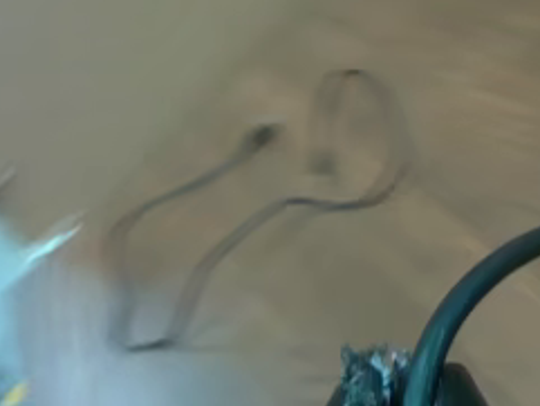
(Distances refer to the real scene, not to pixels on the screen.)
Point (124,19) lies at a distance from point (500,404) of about 0.668 metres.
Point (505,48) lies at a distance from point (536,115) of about 0.106 metres.
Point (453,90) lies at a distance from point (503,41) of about 0.071 metres.
